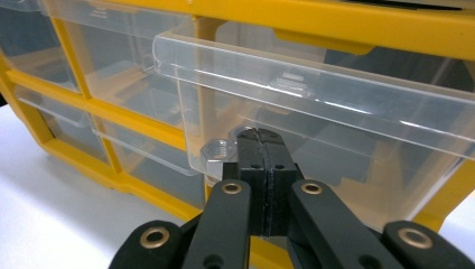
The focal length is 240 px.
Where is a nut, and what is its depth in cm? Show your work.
Position in the image: (219, 150)
Edge pixels: (206, 171), (226, 140)
Size in the image = sqrt((226 - 206)^2 + (171 - 140)^2) = 37 px
Physical size: about 2.0 cm
Distance from the camera = focal length * physical size / size in the image = 240 * 2.0 / 37 = 13.0 cm
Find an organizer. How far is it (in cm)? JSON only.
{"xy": [402, 122], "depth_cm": 6.7}
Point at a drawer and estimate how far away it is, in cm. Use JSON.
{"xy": [163, 175], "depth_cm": 23.7}
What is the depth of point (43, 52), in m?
0.204
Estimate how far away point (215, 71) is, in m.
0.087
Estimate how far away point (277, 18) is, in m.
0.098
